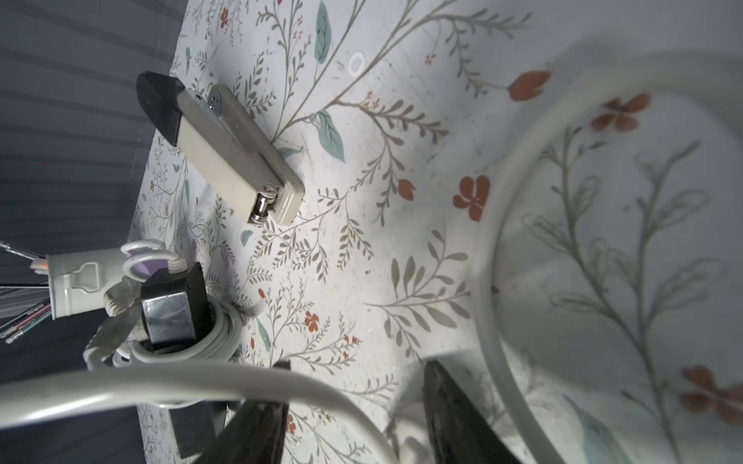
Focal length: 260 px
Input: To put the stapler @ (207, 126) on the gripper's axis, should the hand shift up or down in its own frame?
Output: It's up.
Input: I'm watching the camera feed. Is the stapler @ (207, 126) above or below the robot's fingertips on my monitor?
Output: The stapler @ (207, 126) appears above the robot's fingertips in the shot.
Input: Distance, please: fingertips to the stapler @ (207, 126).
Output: About 169 mm from the stapler @ (207, 126).
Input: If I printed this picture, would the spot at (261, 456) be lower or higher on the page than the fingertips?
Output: In the picture, the spot at (261, 456) appears lower than the fingertips.
